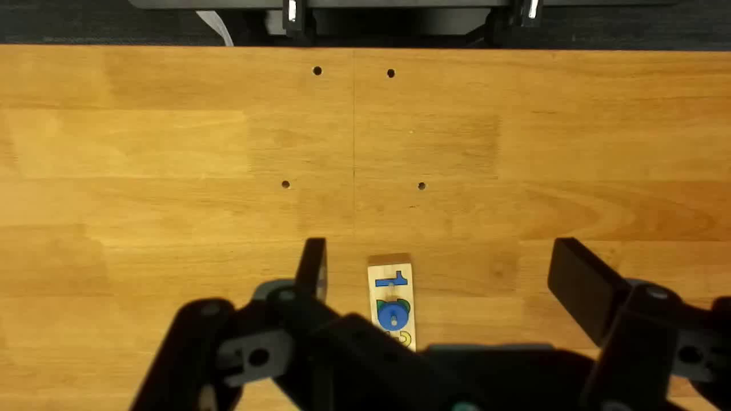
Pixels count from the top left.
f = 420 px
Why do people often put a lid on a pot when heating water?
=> A lid traps heat, so the water boils faster.
Depth reading at the spot @ <404, 295>?
=> The depth of the spot @ <404, 295> is 51.9cm.
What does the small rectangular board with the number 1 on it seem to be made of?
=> Wood
If I'm looking through this camera, how far away is the spot at <135, 382>?
=> From the lens, the spot at <135, 382> is about 56.6cm away.
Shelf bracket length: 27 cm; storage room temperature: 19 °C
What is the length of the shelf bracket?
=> 27 cm
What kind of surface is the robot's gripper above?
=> A light wooden tabletop
At what distance from the camera does the spot at <389, 122> appear?
=> From the lens, the spot at <389, 122> is about 47.6cm away.
Identify the one closer to the camera: the spot at <47, 64> or the spot at <72, 326>.
=> Comparing how far the spot at <47, 64> and the spot at <72, 326> are from the camera, the nearer is the spot at <47, 64>.
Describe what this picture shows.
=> A black robot gripper is over a wooden tabletop with a few small holes in it, near a small wooden number board with a round blue piece on it.
